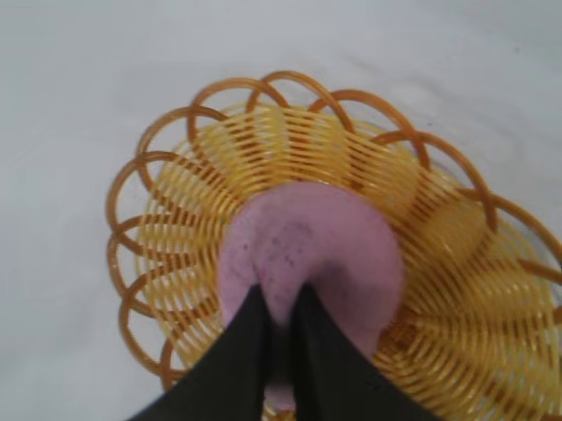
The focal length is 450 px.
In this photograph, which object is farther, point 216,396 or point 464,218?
point 464,218

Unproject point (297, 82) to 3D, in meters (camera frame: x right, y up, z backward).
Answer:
(0.006, 0.054, -0.205)

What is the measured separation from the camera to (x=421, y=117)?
18.5 cm

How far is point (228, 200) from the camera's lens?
189mm

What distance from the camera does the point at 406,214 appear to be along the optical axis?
0.166 meters

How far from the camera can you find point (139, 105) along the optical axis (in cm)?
22.9

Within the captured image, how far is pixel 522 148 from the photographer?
0.560 feet

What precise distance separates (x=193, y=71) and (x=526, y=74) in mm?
147

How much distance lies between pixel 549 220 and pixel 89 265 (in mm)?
200

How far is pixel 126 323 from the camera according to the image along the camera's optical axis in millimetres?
206

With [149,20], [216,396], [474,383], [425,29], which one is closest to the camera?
[216,396]

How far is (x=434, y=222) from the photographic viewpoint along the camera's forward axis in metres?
0.159

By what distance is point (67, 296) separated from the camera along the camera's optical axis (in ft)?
0.727

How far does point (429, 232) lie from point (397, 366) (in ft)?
0.161

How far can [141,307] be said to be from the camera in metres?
0.200

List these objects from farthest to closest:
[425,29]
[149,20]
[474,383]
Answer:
[149,20], [425,29], [474,383]

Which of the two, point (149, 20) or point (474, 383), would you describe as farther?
point (149, 20)

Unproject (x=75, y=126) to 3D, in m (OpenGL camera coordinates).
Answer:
(-0.110, 0.040, -0.239)

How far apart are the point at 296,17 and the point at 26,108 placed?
158mm

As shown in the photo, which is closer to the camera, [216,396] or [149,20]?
[216,396]

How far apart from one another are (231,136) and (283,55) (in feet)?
0.186

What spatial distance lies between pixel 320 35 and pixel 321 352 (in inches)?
6.30

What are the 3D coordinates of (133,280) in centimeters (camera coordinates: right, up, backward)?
(-7.0, -3.7, -21.0)
